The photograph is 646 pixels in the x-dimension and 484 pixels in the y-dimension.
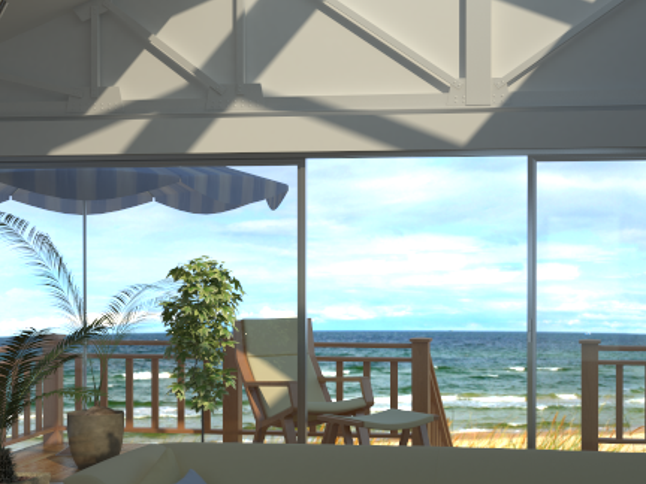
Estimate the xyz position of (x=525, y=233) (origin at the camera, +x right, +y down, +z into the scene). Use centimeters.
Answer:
(213, -9, 1388)

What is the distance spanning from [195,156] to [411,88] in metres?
1.31

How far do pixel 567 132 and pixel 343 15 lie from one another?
1451 mm

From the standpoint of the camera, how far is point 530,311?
7.31 meters

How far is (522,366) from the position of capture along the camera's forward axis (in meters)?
13.9

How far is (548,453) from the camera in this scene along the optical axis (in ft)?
16.4

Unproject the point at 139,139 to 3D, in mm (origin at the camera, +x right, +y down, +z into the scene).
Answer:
(-1057, -592, 7734)

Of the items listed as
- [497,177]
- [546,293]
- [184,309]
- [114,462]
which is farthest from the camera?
[497,177]

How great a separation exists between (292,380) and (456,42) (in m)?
2.14

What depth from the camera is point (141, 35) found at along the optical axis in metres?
7.84

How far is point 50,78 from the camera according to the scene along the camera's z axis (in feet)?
26.1

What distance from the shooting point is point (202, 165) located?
777 centimetres

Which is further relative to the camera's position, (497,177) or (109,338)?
(497,177)

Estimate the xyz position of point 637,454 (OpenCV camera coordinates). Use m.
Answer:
(1.19, 0.80, 4.95)

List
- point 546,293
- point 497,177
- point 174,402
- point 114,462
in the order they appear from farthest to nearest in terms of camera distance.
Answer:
1. point 497,177
2. point 174,402
3. point 546,293
4. point 114,462

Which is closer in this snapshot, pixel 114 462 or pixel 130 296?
pixel 114 462

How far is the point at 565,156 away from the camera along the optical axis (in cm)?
728

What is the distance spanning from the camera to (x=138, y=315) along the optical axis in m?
7.85

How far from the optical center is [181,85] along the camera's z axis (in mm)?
7791

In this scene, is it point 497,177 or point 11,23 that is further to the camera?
point 497,177

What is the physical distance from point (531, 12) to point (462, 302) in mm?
6872

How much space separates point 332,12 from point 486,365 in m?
7.04

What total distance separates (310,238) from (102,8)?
253 inches
